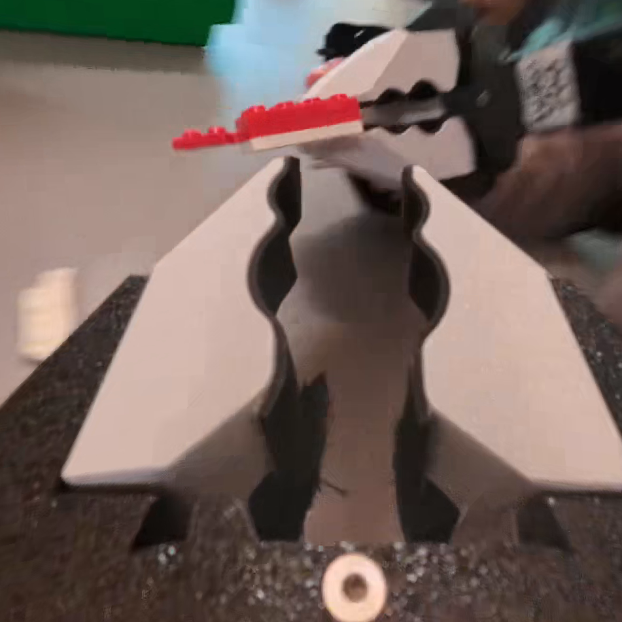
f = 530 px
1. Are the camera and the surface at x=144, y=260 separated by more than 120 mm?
Yes
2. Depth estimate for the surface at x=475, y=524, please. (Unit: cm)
In this image, the depth of the surface at x=475, y=524 is roughly 6.5 cm.
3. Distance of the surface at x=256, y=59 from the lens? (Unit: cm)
Looking through the camera, the surface at x=256, y=59 is about 53.1 cm away.
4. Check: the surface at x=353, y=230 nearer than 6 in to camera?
No
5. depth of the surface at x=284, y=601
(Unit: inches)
Relative to the camera, the surface at x=284, y=601 sits at a depth of 2.1 in.
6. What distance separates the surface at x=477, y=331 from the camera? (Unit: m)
Looking through the camera, the surface at x=477, y=331 is about 0.083 m away.
